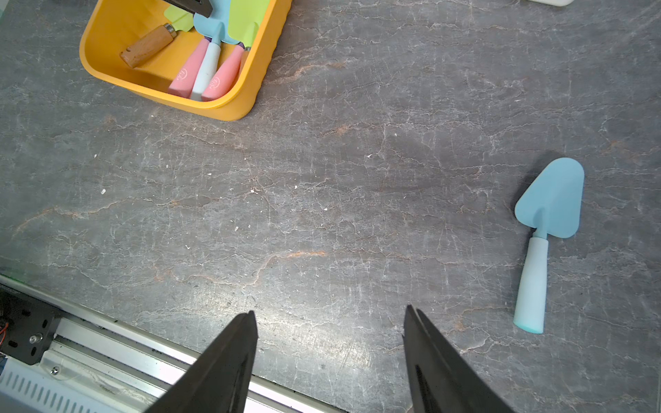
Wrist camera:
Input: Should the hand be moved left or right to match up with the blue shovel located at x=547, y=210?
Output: right
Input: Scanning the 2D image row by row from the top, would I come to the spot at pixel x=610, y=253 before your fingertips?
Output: Yes.
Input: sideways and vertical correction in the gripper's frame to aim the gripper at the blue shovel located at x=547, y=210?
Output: It's 27.7 cm to the right and 5.2 cm down.
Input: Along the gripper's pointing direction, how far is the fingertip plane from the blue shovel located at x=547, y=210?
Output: The blue shovel located at x=547, y=210: 19.5 cm.
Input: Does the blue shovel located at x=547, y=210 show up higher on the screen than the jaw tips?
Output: Yes.
